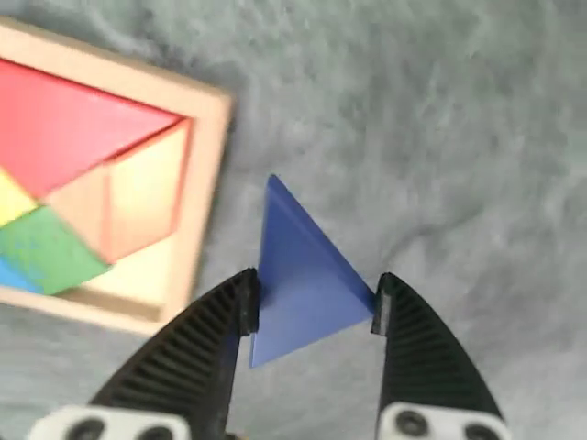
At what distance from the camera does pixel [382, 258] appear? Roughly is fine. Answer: 18 centimeters
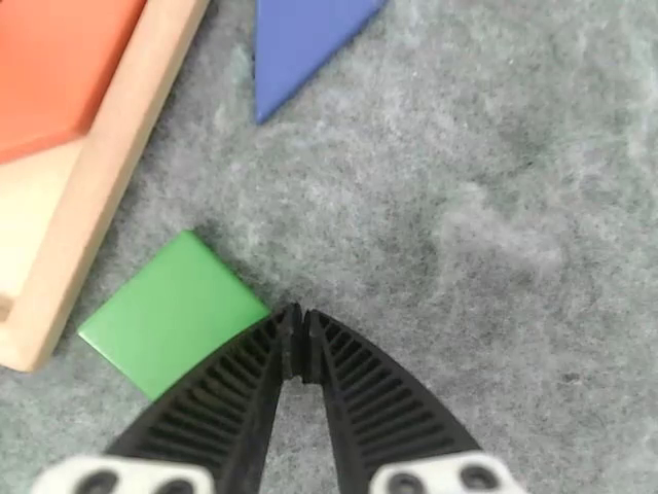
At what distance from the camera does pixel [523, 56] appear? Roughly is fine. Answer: 13 centimeters
